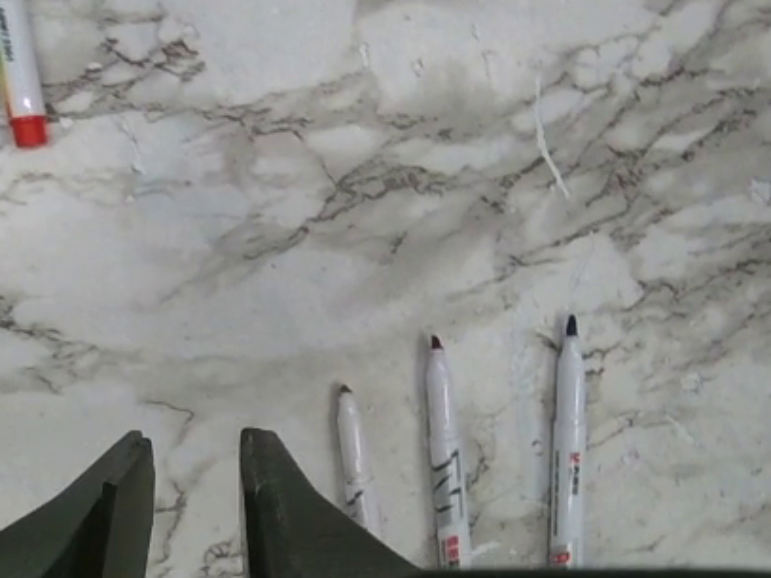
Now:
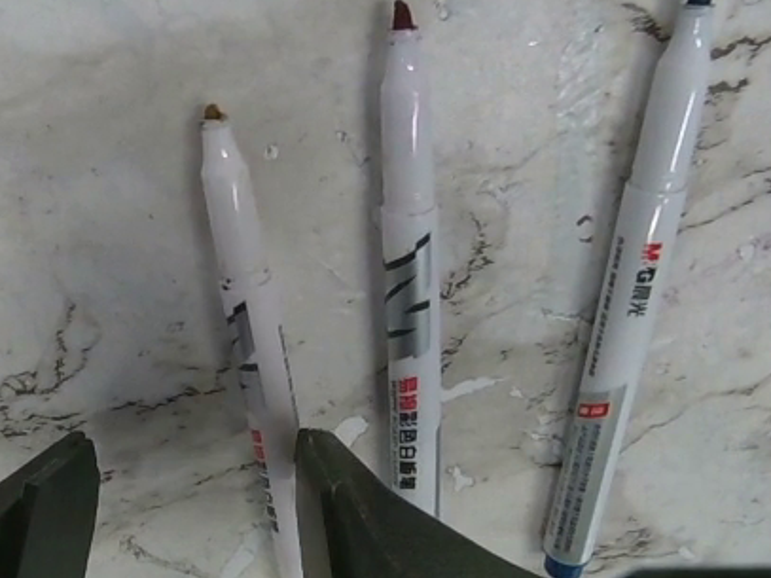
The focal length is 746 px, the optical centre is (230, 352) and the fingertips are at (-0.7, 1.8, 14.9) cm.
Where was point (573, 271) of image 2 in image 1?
[534, 472]
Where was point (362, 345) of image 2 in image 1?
[421, 520]
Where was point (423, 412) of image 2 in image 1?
[462, 560]
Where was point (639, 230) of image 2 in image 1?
[566, 445]
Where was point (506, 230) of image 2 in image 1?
[495, 449]
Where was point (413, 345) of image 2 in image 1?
[452, 516]
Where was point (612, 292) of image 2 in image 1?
[558, 483]
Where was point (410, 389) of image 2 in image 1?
[453, 544]
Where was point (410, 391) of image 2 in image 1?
[453, 545]
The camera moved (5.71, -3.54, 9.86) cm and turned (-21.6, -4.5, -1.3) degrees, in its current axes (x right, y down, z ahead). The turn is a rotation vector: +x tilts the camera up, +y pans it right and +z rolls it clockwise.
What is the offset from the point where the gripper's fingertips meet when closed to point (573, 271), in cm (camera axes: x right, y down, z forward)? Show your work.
Match in image 1: (534, 472)
Lens distortion: small
With the camera's turn undone = (534, 472) rotated by (21.6, 4.5, 1.3) degrees = (609, 194)
Disparity in y = 194 − 271 = -77 px
Pixels from centre = 194 − 352 = -158 px
Depth = (focal length × move down − pixels from centre × move ahead) ÷ disparity = (746 × (-3.54) − (-158) × 9.86) ÷ (-77) = (-2640.84 − (-1557.88)) ÷ (-77) = -1082.96 ÷ (-77) = 14.1 cm
Right of the camera = (x − centre x) × depth ÷ focal length = (573 − 230) × 14.1 ÷ 746 = 6.5 cm
Down from the camera = (y − centre y) × depth ÷ focal length = (271 − 352) × 14.1 ÷ 746 = -1.5 cm
From the fingertips = (right, down, depth) − fingertips = (6.5, -1.5, 14.1) − (-0.7, 1.8, 14.9) = (7.2, -3.3, -0.8) cm
Between the fingers? no
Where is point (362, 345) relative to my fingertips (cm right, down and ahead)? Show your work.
Match in image 1: (421, 520)
Lens distortion: small
With the camera's turn undone = (421, 520) rotated by (21.6, 4.5, 1.3) degrees = (482, 241)
Disparity in x = 482 − 362 = 120 px
Pixels from centre = 482 − 230 = 252 px
Depth = (focal length × move right − pixels from centre × move ahead) ÷ disparity = (746 × 5.71 − 252 × 9.86) ÷ 120 = (4259.66 − 2484.72) ÷ 120 = 1774.94 ÷ 120 = 14.8 cm
Right of the camera = (x − centre x) × depth ÷ focal length = (362 − 230) × 14.8 ÷ 746 = 2.6 cm
Down from the camera = (y − centre y) × depth ÷ focal length = (345 − 352) × 14.8 ÷ 746 = -0.1 cm
From the fingertips = (right, down, depth) − fingertips = (2.6, -0.1, 14.8) − (-0.7, 1.8, 14.9) = (3.3, -1.9, -0.1) cm
Between the fingers? maybe
